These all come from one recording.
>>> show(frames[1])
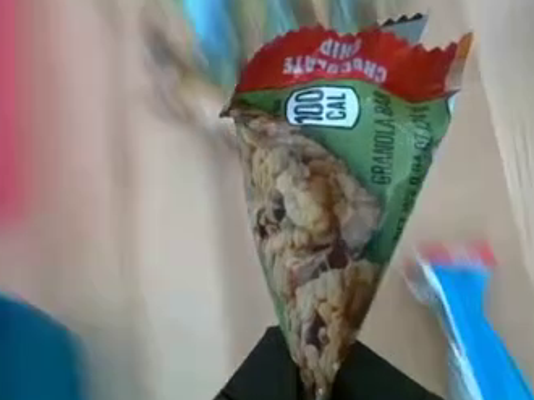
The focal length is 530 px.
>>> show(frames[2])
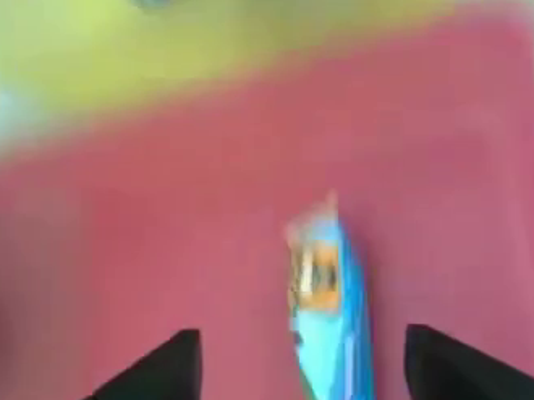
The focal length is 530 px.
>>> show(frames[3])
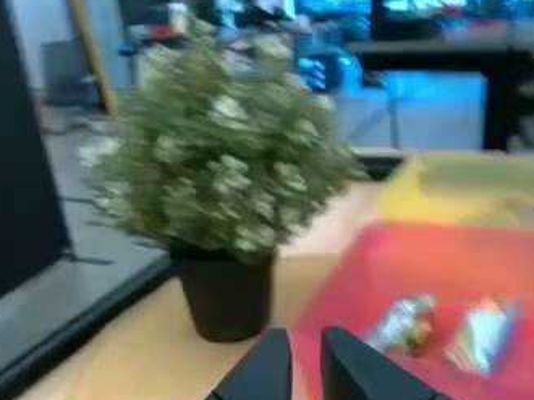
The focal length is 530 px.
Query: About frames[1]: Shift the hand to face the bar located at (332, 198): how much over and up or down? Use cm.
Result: Right 0.3 centimetres; up 3.5 centimetres.
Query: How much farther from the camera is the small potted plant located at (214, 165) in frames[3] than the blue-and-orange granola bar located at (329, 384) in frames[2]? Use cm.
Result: 13.3 centimetres.
